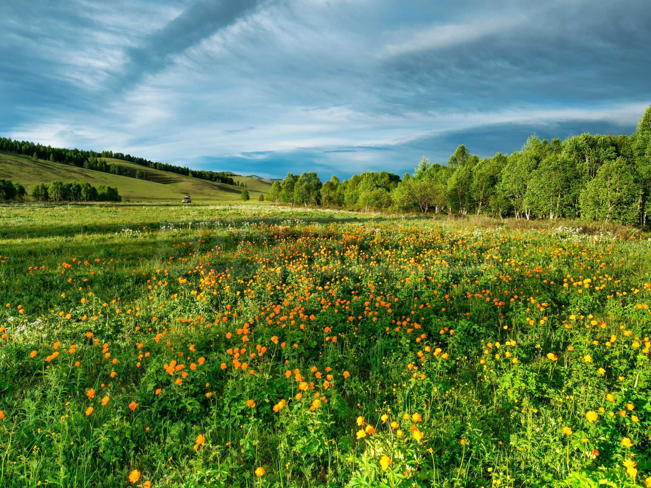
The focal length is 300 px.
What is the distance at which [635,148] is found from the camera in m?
30.1

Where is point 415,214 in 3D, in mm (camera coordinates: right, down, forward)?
(9817, -3182, 32344)

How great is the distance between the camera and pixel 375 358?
4688mm

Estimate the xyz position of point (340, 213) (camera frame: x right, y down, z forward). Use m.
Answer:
(1.90, -3.91, 37.94)

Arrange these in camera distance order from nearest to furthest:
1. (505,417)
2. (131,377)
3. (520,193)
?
(505,417) → (131,377) → (520,193)

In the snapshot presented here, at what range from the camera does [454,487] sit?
7.98ft

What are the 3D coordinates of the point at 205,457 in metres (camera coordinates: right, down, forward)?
(-1.17, 2.08, 2.87)

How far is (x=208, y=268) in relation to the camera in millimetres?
9141

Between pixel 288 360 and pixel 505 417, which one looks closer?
pixel 505 417

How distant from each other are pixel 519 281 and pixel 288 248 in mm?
7404

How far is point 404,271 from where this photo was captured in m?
8.44

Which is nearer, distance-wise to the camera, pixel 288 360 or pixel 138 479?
pixel 138 479

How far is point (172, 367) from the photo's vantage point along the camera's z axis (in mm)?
3564

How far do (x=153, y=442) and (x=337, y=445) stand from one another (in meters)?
1.88

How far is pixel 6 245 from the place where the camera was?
36.9 feet

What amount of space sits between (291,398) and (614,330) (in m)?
5.93

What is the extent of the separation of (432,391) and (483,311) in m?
3.37

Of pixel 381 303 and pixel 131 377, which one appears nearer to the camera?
pixel 131 377

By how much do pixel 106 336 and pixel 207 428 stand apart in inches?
136

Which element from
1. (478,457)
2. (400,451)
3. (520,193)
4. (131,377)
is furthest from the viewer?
(520,193)

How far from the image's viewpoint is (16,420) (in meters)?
3.29

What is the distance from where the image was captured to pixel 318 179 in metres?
75.1

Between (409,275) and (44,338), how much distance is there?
770cm
